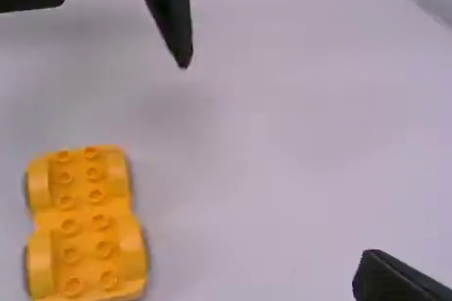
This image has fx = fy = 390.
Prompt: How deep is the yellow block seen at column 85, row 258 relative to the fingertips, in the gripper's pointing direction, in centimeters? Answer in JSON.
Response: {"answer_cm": 7.5}

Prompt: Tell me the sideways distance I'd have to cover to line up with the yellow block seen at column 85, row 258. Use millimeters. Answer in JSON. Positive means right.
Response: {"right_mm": -45}

